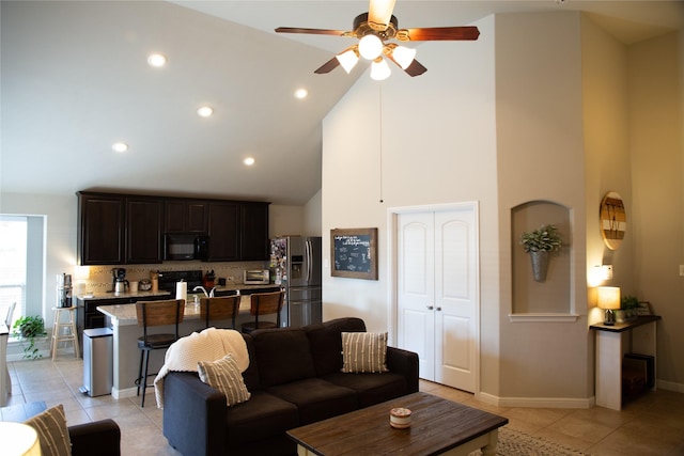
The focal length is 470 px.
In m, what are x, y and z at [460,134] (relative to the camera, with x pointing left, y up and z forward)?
(-1.24, 0.99, 4.98)

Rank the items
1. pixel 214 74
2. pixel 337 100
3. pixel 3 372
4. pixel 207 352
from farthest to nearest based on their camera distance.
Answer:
pixel 337 100 → pixel 214 74 → pixel 3 372 → pixel 207 352

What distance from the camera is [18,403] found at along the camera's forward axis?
469 cm

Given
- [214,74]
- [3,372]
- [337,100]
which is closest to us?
[3,372]

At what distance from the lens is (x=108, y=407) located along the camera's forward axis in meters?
4.52

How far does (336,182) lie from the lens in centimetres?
652

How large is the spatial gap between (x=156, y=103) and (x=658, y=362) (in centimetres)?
633

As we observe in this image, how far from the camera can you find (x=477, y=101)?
15.9ft

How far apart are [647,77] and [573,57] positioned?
1.39m

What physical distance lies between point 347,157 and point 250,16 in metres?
2.22

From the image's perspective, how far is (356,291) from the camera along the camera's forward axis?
20.3 feet

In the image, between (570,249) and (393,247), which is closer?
(570,249)

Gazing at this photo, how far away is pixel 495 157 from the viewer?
15.3ft

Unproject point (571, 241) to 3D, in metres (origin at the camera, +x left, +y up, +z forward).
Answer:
(-2.19, -0.13, 4.53)

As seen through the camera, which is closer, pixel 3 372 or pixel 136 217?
pixel 3 372

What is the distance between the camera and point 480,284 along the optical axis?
4781mm

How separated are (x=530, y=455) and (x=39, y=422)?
3178 millimetres

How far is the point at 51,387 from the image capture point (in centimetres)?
520

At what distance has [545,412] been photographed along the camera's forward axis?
4.38 m

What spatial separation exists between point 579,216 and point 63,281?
648cm

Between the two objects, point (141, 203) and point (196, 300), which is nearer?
point (196, 300)

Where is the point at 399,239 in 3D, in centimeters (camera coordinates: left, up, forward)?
(-69, -14, 571)

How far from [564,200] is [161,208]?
570 cm
